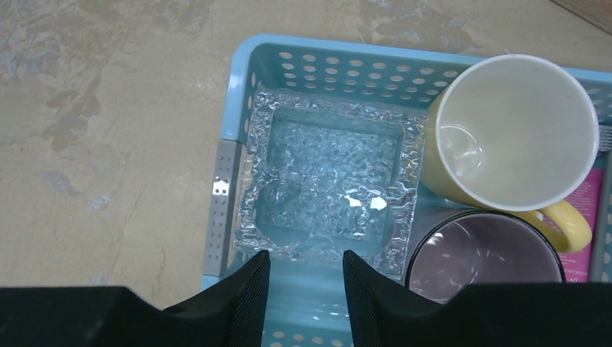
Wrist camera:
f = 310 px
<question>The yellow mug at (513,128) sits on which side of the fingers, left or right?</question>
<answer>right</answer>
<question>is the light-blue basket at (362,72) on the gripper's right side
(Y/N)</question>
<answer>Y</answer>
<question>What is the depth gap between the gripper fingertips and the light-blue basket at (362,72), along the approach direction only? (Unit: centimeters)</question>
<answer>~11.6 centimeters</answer>
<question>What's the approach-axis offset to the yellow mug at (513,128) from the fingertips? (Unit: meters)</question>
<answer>~0.086 meters</answer>
